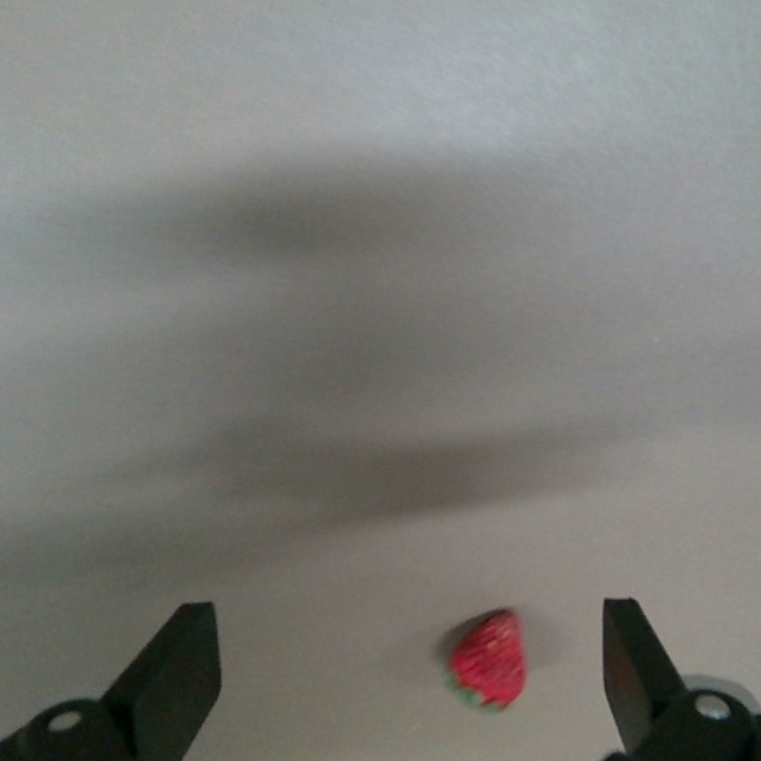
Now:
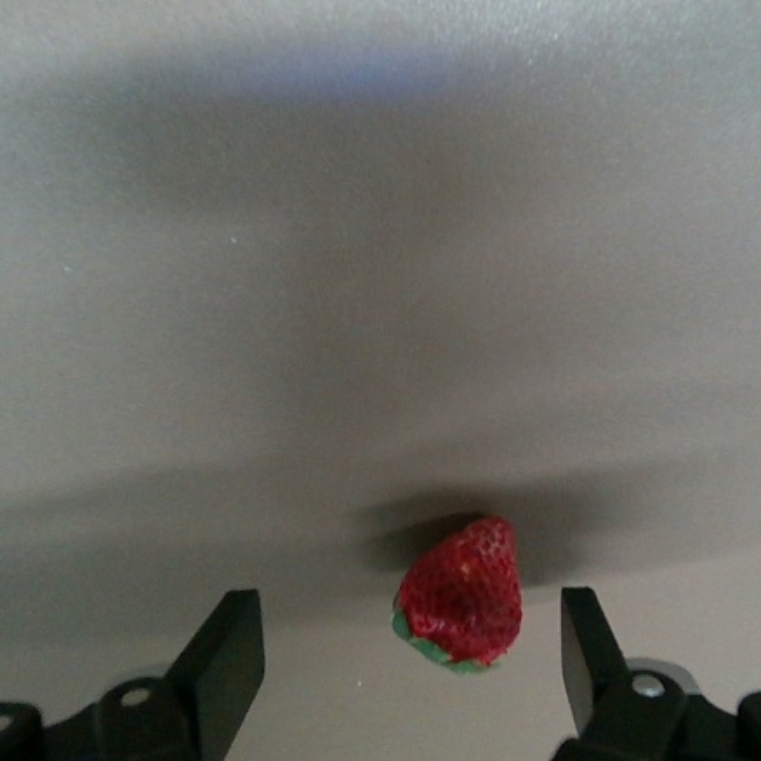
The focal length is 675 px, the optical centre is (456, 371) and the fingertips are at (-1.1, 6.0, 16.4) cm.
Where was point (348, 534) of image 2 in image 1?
[405, 634]
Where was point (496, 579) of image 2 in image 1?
[510, 651]
